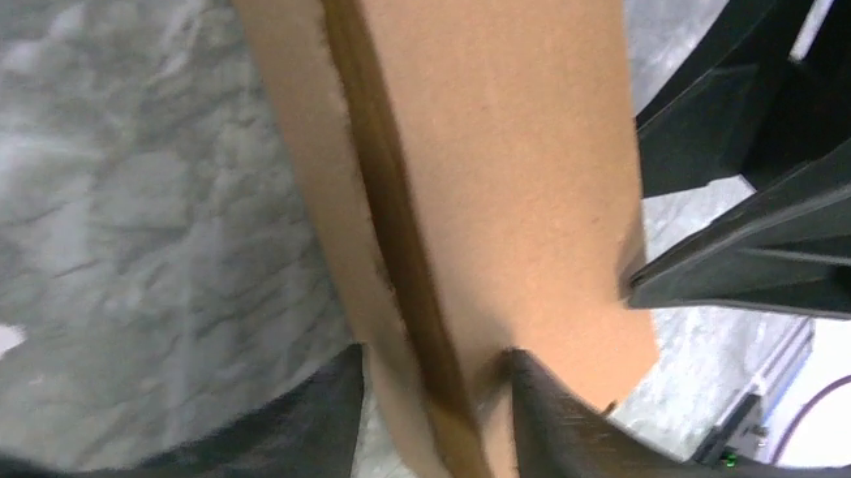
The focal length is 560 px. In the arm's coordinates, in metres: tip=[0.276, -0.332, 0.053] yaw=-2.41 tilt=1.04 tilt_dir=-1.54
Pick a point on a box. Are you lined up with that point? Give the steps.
Box: at (447, 80)
Where the gripper would land if lowered straight down: (436, 357)
Offset right in the picture ≈ -0.013 m
Offset up in the picture ≈ 0.066 m
Picture right, in the arm's axes = (cos(yaw), sin(yaw)) = (cos(-2.41), sin(-2.41)) = (-0.744, -0.668)
Picture up, in the arm's axes = (-sin(yaw), cos(yaw)) = (0.668, -0.744)
Move = offset right * picture right + offset up * picture up = -0.013 * (-0.744, -0.668) + 0.066 * (0.668, -0.744) = (0.054, -0.040) m
Goal = tip + move = (0.276, -0.332) + (0.054, -0.040) = (0.330, -0.372) m
Length of the move = sqrt(0.054^2 + (-0.040)^2) = 0.067 m
Lined up (within 0.02 m)? 0.067 >= 0.02, so no
